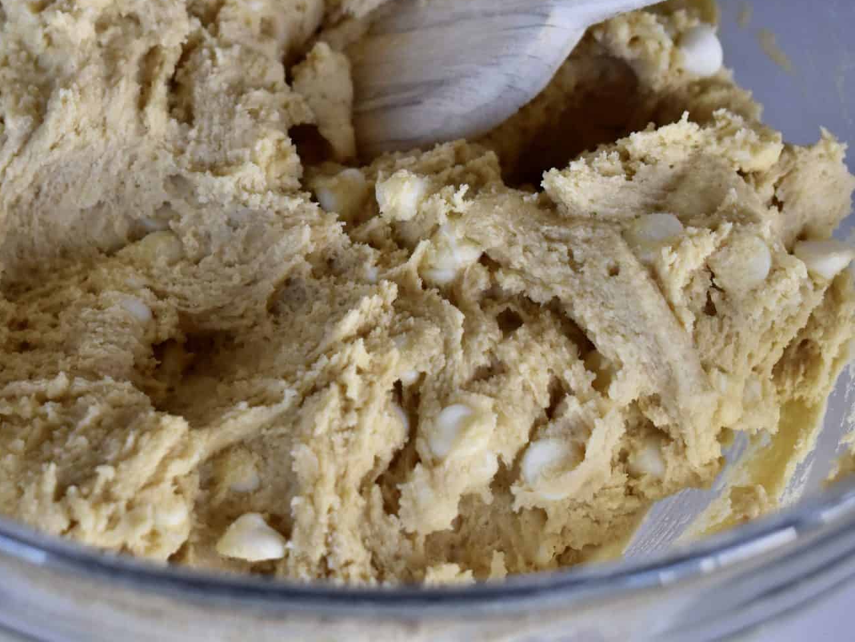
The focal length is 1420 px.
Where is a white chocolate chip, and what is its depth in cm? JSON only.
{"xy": [251, 540], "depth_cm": 23.9}
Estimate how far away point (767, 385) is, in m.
0.27
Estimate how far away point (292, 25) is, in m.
0.31
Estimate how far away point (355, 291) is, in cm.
26.5
